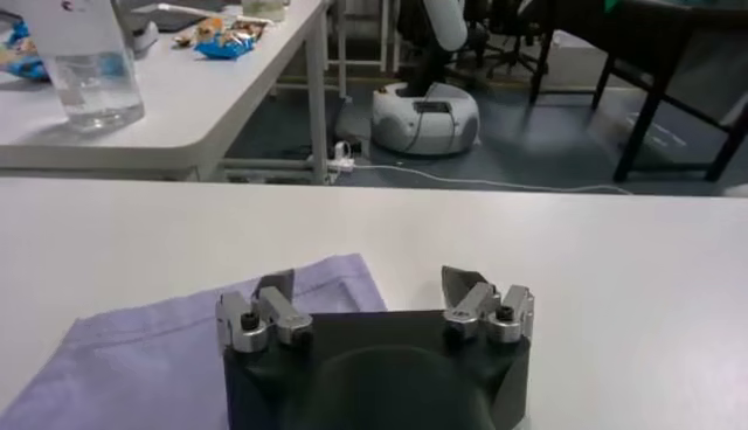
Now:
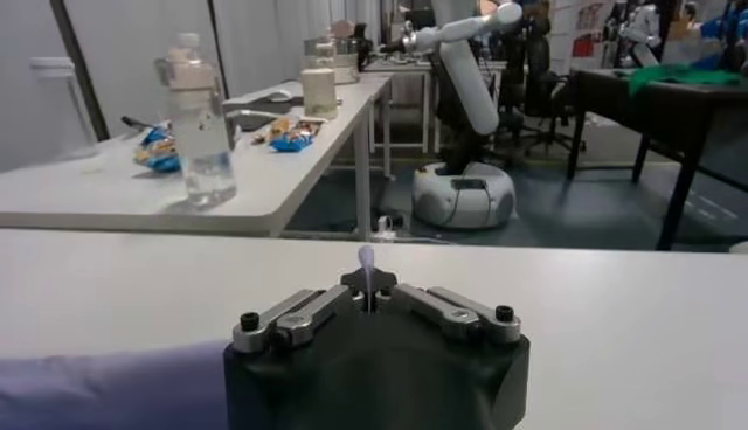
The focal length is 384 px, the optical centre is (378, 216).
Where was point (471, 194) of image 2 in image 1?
[435, 118]
